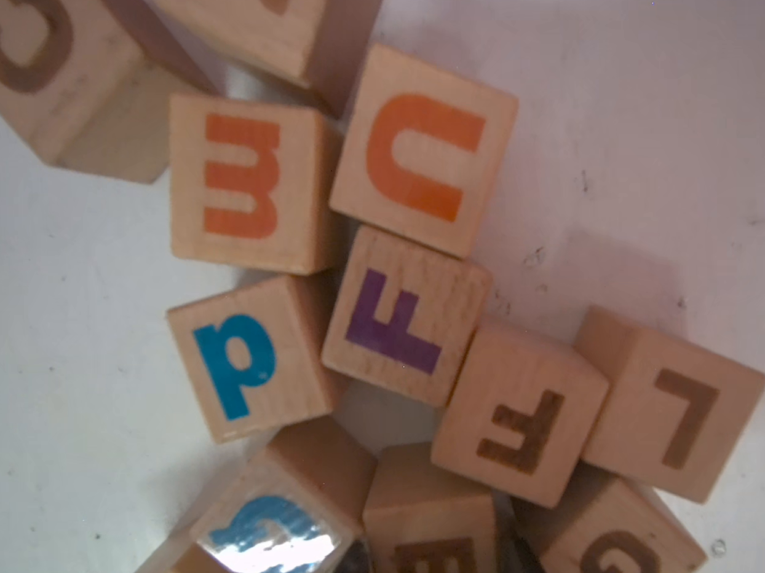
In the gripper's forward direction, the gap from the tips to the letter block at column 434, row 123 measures 25 millimeters.
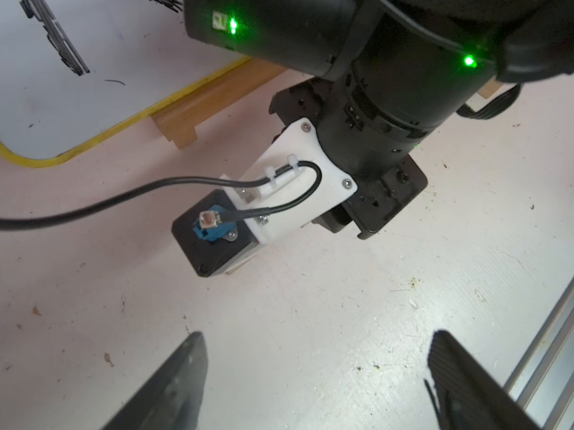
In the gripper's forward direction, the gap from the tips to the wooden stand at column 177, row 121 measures 184 millimeters.
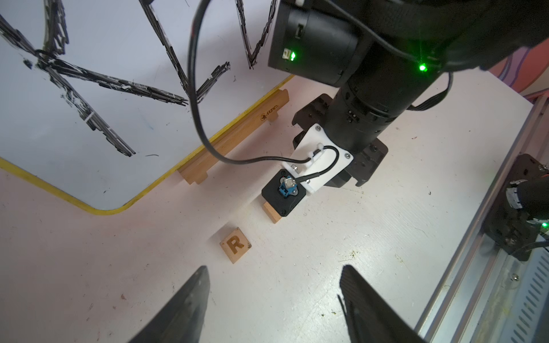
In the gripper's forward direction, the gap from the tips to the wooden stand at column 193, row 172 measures 156 millimeters.
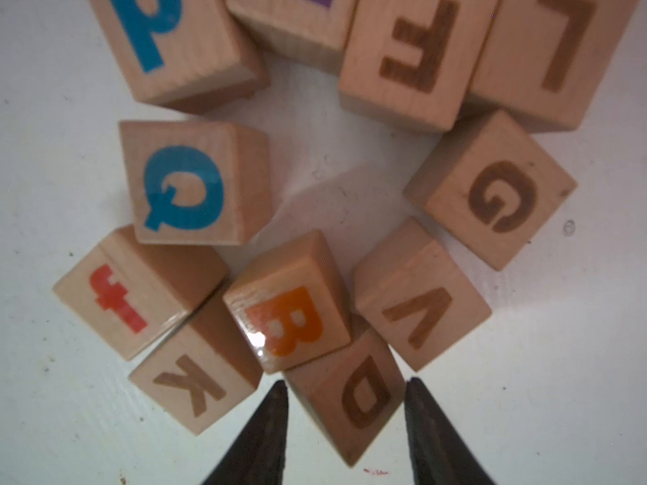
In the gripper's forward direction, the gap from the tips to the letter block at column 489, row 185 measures 10 millimeters.
